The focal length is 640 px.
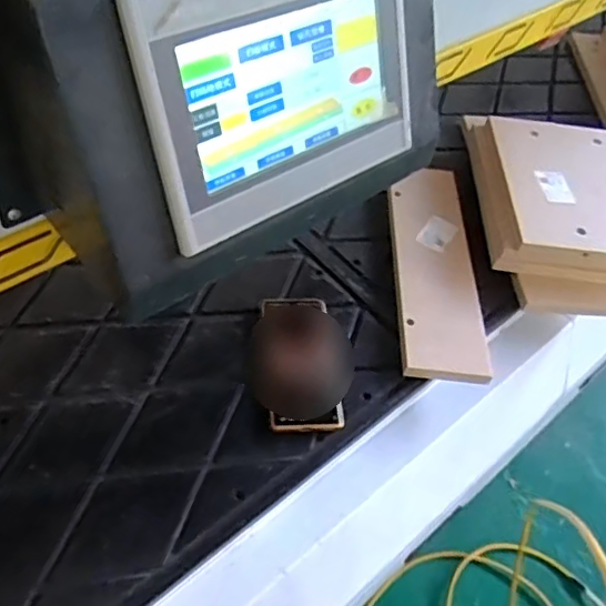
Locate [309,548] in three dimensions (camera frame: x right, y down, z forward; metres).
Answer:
(0.005, 0.240, 0.645)

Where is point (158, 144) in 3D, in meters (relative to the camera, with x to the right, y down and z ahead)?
(-0.079, -0.087, 0.339)

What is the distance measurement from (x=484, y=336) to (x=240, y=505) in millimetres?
358

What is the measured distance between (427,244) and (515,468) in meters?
1.008

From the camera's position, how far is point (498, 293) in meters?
0.829

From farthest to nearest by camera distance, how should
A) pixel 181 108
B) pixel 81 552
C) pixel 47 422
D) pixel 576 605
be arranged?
pixel 576 605 > pixel 47 422 > pixel 81 552 > pixel 181 108

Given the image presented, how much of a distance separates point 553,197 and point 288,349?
0.422 m

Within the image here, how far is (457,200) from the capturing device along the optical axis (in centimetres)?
88.1

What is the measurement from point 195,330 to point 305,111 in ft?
1.239

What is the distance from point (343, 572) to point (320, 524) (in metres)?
0.100

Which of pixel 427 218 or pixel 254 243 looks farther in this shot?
pixel 427 218

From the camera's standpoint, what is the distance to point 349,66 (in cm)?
40.7

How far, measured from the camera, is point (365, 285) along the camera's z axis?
0.798 m

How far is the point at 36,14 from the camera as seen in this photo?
28.2 cm

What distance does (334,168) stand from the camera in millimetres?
429

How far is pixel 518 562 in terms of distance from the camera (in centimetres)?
148.3

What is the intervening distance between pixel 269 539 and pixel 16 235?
38.4cm

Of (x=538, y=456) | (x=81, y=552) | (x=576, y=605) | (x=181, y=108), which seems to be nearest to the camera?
(x=181, y=108)

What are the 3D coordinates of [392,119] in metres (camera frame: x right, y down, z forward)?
(0.063, -0.130, 0.444)

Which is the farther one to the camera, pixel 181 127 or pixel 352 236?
pixel 352 236

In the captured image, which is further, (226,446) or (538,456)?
(538,456)

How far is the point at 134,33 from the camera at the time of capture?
1.004 ft

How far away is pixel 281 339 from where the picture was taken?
0.724m
